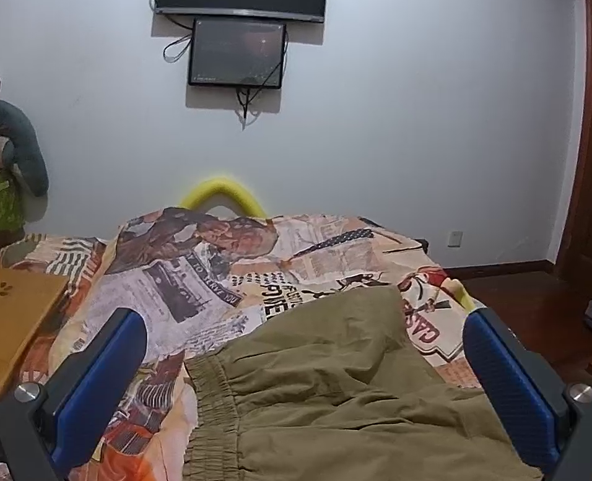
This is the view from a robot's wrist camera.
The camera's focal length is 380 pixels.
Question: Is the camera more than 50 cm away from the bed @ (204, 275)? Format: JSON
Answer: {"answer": true}

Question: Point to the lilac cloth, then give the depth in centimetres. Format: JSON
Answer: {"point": null, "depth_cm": null}

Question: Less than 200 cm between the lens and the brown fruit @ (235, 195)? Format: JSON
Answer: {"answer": null}

